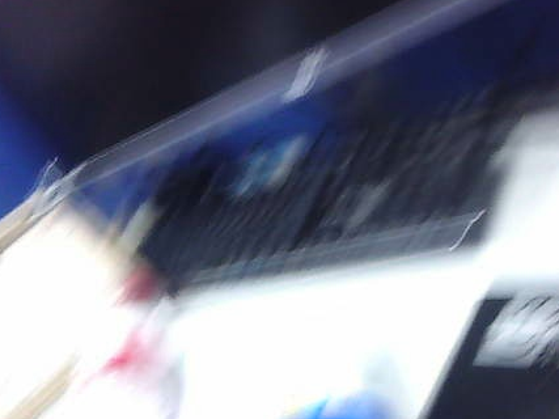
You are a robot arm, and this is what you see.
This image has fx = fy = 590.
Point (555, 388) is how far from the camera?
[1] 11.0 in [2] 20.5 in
1
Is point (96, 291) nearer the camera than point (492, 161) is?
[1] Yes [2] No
2
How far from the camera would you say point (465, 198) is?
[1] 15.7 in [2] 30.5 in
1
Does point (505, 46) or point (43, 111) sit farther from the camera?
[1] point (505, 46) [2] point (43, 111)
2
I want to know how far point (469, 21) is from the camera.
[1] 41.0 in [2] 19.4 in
2
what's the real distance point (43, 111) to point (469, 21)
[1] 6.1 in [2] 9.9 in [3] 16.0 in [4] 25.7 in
3
